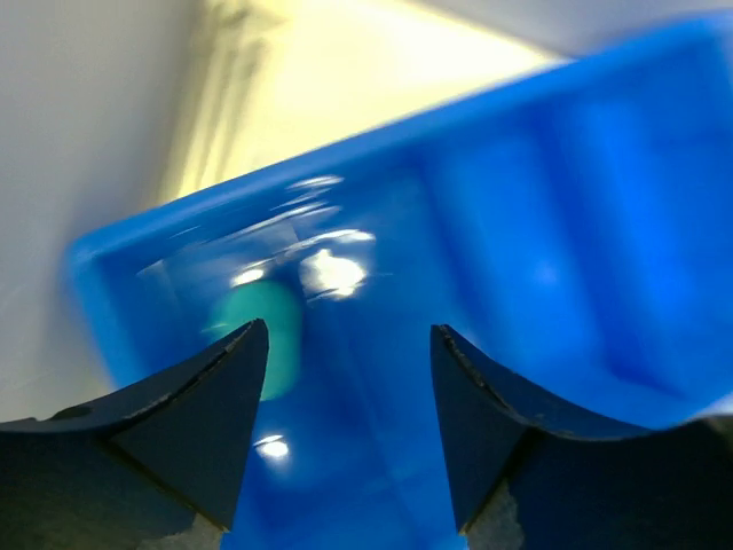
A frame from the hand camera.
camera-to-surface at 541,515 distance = 6.4 cm
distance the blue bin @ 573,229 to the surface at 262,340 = 21.5 cm
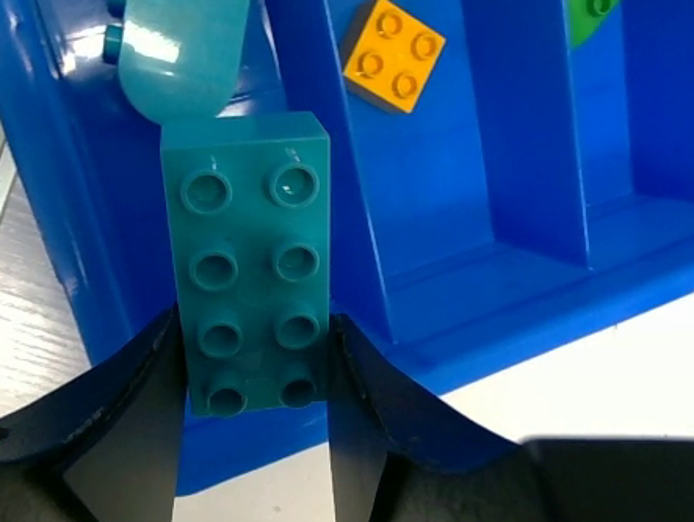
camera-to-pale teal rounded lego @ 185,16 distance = 18.5 cm
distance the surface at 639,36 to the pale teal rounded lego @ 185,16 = 20.8 cm
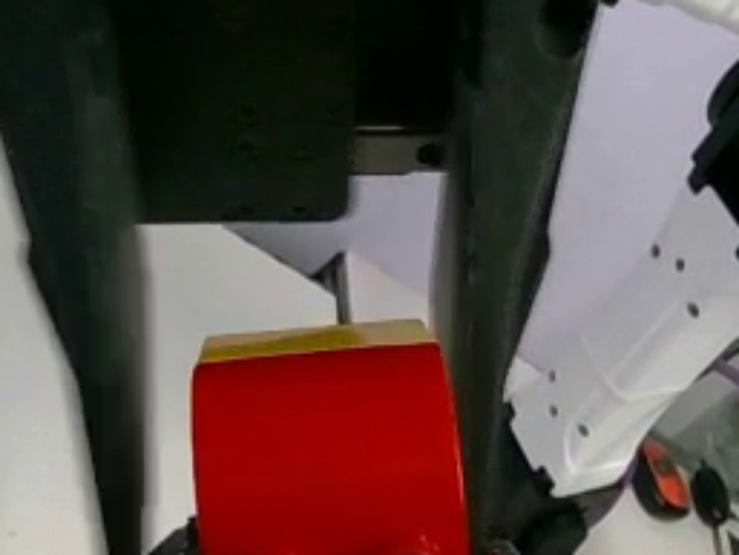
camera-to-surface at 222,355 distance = 14.4 cm
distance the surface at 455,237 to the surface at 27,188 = 6.0 cm
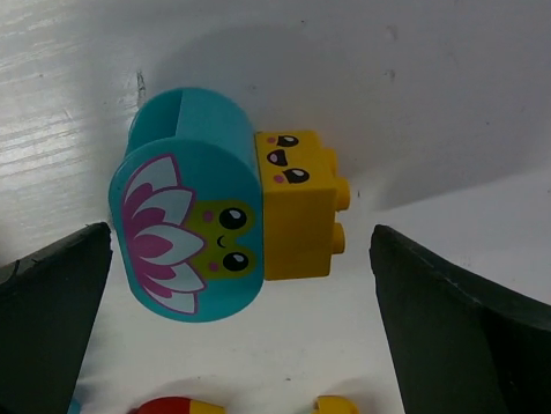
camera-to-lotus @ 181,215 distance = 11.4 cm
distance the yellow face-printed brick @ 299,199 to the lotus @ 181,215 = 3.0 cm
